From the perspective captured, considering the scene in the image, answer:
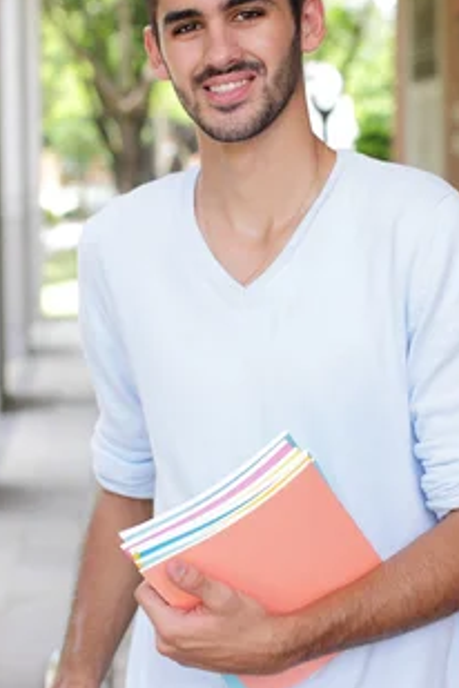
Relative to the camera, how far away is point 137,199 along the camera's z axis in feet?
6.24

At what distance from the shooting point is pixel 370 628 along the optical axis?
5.41ft

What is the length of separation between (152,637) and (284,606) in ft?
0.76

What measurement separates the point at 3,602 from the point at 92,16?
24.3 m

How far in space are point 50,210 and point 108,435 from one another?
157 ft

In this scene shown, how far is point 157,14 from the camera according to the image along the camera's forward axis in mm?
1826

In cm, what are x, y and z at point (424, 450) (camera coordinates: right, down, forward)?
(19, 10, 173)

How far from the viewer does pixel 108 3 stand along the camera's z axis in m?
30.6

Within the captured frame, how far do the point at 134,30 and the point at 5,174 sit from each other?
13224 mm

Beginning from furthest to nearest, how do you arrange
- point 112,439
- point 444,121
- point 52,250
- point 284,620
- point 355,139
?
point 52,250 → point 355,139 → point 444,121 → point 112,439 → point 284,620

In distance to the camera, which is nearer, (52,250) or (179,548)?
(179,548)

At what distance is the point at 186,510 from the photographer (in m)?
1.61

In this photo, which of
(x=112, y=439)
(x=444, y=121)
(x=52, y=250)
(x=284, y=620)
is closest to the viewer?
(x=284, y=620)

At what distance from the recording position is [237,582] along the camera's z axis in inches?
65.6

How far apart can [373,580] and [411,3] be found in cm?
1773

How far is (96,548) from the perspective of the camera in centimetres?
201

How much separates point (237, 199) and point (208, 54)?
6.2 inches

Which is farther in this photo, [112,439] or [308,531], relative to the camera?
[112,439]

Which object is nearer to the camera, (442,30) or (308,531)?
(308,531)

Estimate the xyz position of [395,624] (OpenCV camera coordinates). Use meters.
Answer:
(0.15, 0.26, 1.66)

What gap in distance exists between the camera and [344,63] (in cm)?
3232

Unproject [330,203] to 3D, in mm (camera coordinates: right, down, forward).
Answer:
(101, -139, 1774)

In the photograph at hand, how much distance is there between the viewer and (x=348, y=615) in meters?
1.64
